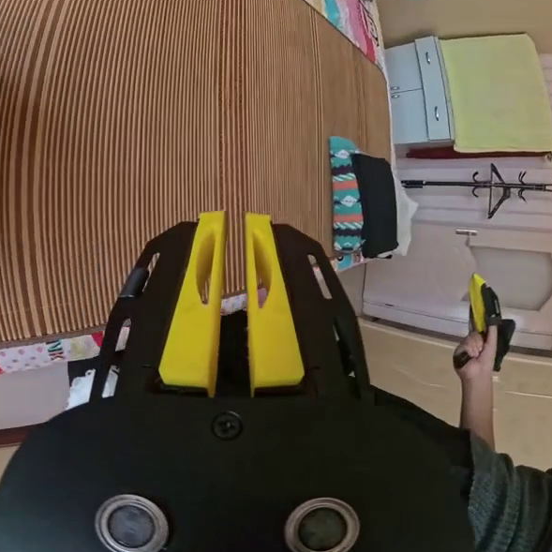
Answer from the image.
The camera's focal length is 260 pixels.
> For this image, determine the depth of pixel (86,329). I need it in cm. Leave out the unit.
32.1
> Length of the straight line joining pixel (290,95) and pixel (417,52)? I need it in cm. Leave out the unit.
196.9
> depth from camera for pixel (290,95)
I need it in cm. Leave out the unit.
52.2
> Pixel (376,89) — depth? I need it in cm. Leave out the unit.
89.1
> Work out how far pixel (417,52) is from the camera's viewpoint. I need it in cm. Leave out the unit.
144.9
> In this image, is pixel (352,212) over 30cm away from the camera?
yes
